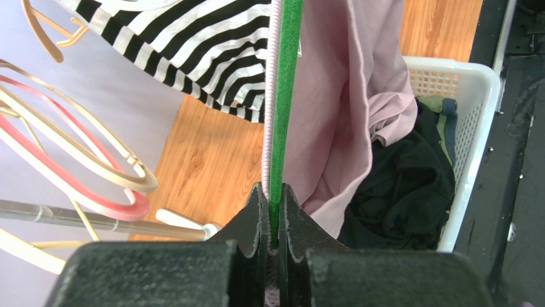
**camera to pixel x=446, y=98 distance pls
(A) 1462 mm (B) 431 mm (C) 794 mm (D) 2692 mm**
(B)

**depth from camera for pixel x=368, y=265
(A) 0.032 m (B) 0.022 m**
(A)

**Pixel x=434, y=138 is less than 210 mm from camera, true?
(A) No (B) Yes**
(A)

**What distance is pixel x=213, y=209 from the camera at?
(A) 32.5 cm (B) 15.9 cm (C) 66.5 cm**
(C)

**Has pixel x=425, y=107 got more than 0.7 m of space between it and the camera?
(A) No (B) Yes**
(A)

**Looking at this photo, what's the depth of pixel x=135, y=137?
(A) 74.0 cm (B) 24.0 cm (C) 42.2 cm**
(A)

